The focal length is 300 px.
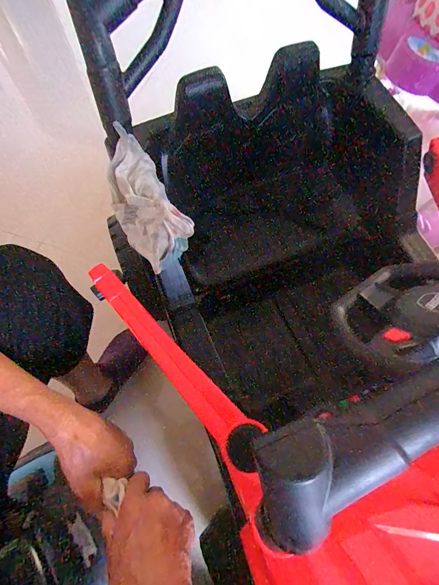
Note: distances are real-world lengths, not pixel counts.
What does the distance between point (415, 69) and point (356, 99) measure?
0.183 m

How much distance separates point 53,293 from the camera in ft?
1.368

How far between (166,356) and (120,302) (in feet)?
0.301

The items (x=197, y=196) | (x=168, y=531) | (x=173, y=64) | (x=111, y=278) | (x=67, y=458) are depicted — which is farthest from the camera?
(x=197, y=196)

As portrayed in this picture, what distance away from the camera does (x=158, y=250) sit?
1.329 ft

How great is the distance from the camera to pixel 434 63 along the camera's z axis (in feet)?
1.881

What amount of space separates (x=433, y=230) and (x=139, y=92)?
0.756 m

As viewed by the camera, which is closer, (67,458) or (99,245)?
(67,458)

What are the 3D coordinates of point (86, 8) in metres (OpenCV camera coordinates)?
(-0.180, -0.384, 0.407)

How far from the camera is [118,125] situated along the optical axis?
16.18 inches

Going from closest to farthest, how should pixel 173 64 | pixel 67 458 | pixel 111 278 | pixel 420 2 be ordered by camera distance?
1. pixel 67 458
2. pixel 111 278
3. pixel 173 64
4. pixel 420 2

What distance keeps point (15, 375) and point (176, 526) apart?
214 mm

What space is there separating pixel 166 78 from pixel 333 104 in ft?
0.911

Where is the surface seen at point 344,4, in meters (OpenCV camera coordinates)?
(0.190, -0.439, 0.470)

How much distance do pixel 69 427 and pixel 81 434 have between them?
0.047 ft

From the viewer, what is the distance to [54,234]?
23.69 inches

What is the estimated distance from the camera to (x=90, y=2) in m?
0.400

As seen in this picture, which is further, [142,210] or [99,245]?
[99,245]

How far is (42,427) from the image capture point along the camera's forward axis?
29.0 centimetres

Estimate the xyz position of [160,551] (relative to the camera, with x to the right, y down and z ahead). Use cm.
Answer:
(-5.0, 22.1, 24.5)

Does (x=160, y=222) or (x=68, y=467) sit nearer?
(x=68, y=467)

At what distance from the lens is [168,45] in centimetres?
40.5

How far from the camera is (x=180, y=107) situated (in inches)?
18.03
